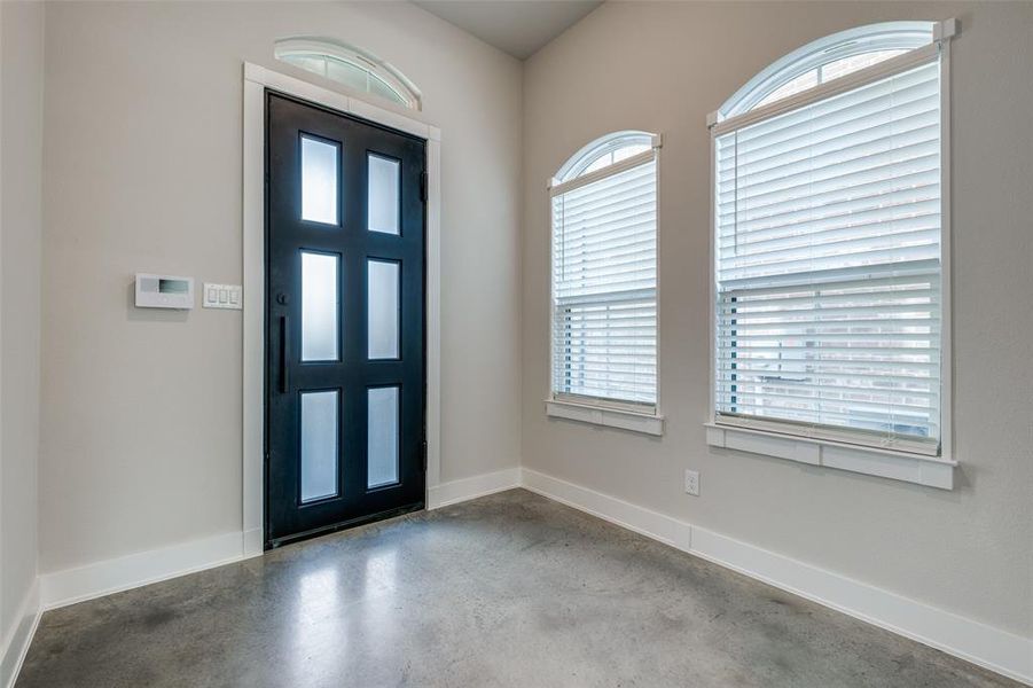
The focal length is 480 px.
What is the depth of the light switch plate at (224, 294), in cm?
234.4
